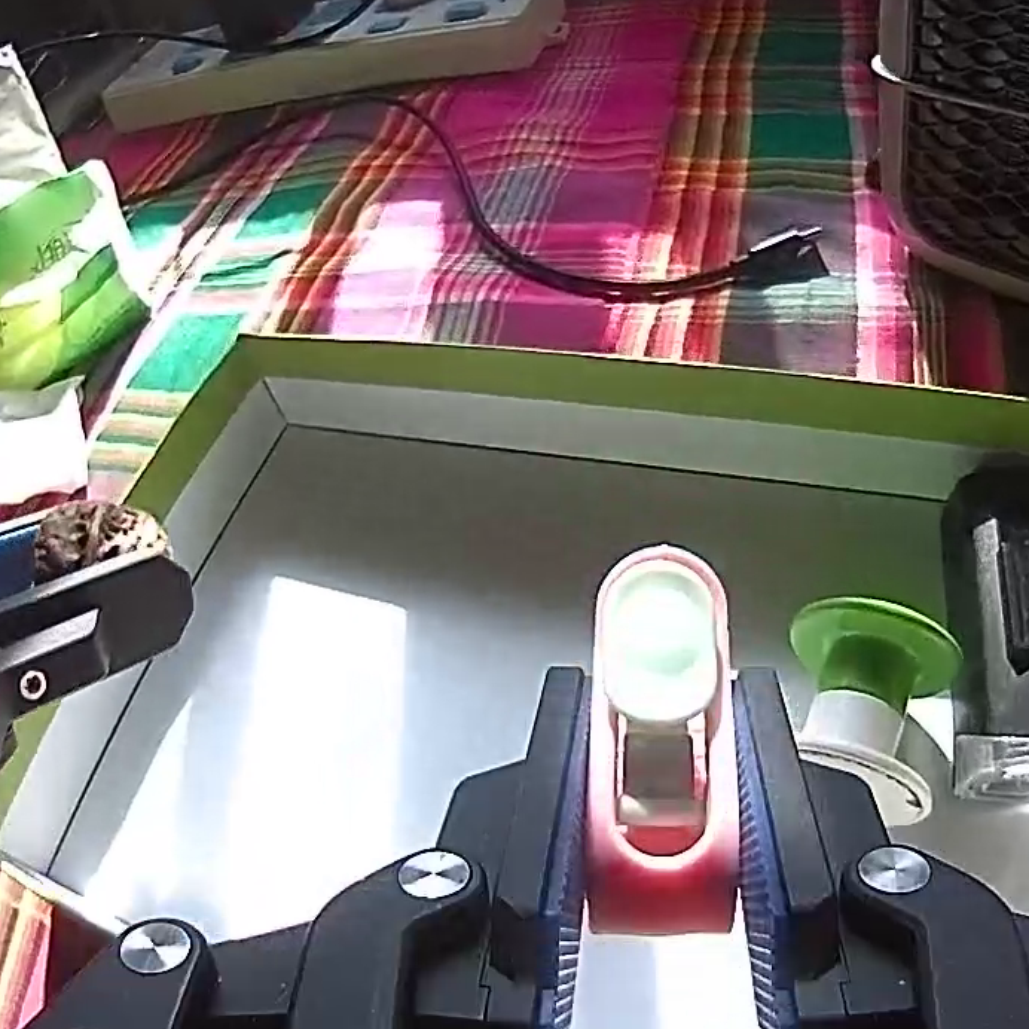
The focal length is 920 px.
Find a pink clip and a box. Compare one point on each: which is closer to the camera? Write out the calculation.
Pink clip: pixel (659, 666), depth ≈ 11.0 cm
Box: pixel (396, 525), depth ≈ 21.6 cm
Comparison: 11.0 < 21.6
Answer: pink clip
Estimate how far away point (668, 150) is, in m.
0.313
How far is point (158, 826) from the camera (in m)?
0.169
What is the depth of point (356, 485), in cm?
22.6
